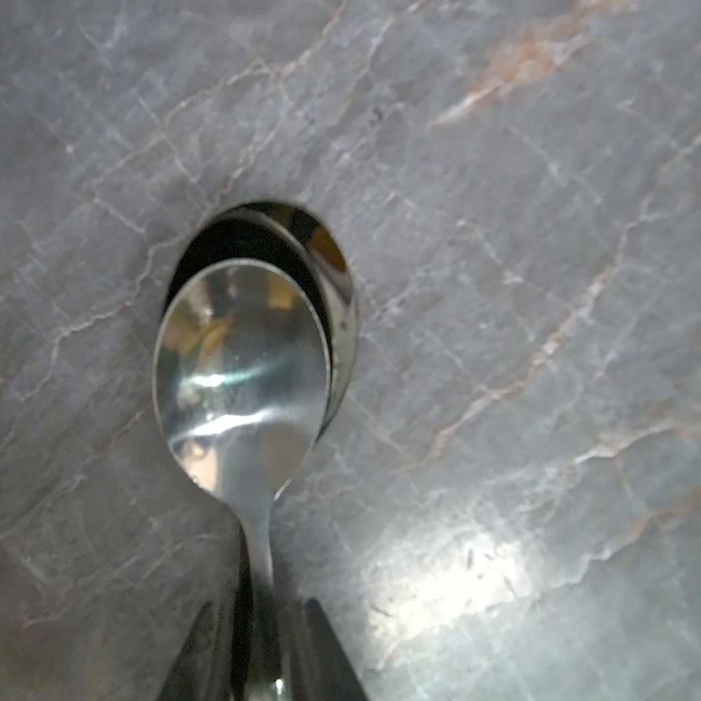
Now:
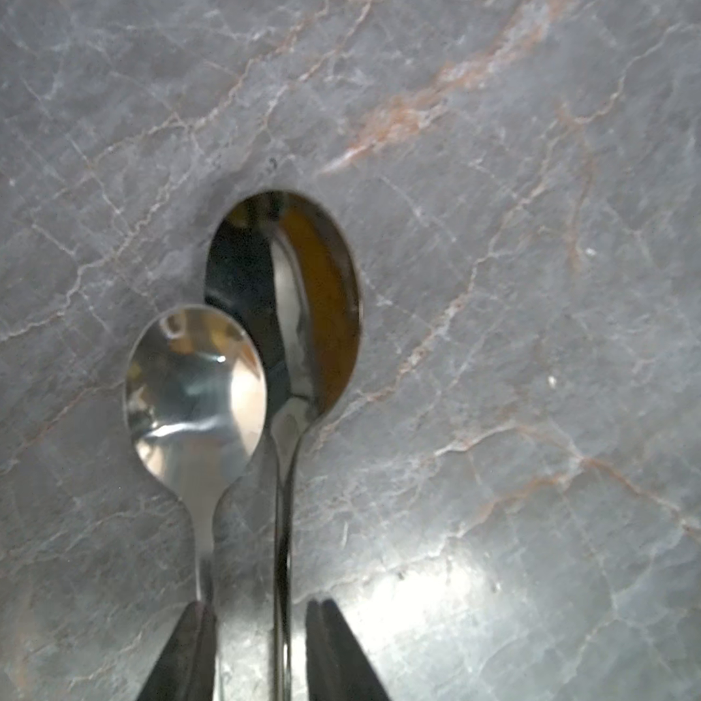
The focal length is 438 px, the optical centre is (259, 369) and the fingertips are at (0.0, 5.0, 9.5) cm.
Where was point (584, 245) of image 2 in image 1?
out of view
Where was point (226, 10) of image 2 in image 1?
out of view
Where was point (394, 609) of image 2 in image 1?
[527, 645]
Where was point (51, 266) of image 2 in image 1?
[118, 247]
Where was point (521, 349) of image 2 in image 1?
[681, 332]
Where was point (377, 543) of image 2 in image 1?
[506, 567]
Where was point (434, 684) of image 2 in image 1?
out of view
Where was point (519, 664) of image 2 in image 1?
out of view
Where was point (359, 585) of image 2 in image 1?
[484, 616]
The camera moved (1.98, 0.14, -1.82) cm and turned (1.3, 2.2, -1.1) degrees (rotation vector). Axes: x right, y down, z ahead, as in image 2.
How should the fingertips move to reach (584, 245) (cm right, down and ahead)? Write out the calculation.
In image 1: out of view, so can't triangulate
Estimated depth ≈ 12.4 cm
Right of the camera ≈ 9.2 cm
Down from the camera ≈ -3.3 cm
Offset = (right, down, depth) − fingertips = (9.2, -3.3, 12.4) − (0.0, 5.0, 9.5) = (9.2, -8.3, 2.9) cm
Is that point where the fingertips would close? no
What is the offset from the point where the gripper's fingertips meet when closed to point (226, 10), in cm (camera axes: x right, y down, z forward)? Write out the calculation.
In image 1: out of view, so can't triangulate
Estimated depth ≈ 11.8 cm
Right of the camera ≈ -0.9 cm
Down from the camera ≈ -9.1 cm
Offset = (right, down, depth) − fingertips = (-0.9, -9.1, 11.8) − (0.0, 5.0, 9.5) = (-0.9, -14.1, 2.3) cm
Is that point where the fingertips would close? no
